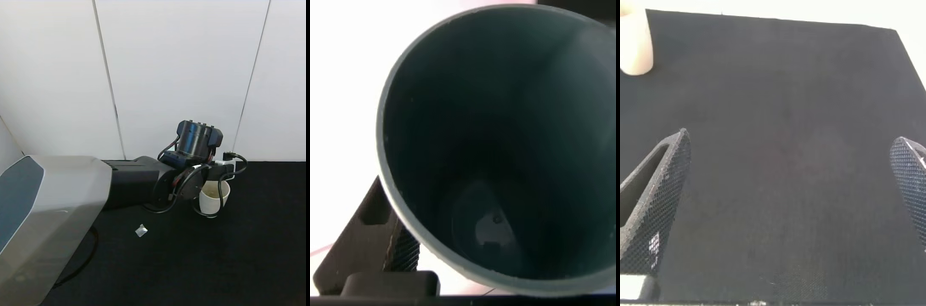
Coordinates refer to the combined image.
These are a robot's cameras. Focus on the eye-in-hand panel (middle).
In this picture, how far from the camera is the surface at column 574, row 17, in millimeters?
75 mm
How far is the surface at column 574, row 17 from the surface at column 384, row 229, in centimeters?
8.0 cm
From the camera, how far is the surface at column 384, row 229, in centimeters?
7.9 cm
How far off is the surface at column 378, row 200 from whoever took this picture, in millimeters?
89 mm
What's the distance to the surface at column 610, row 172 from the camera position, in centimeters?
8.9 cm
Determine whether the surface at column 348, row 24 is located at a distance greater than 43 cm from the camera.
No
